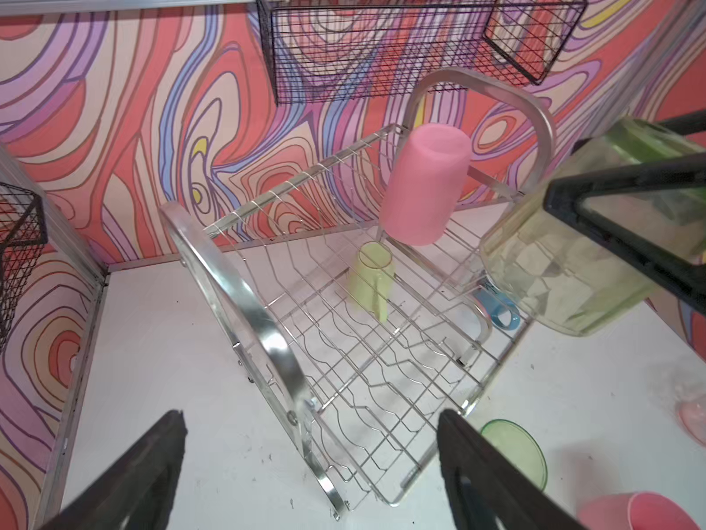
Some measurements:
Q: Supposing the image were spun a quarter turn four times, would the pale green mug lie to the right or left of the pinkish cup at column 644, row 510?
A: left
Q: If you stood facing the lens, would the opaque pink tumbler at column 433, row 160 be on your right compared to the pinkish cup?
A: yes
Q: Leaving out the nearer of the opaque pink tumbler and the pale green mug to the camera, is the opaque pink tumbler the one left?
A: no
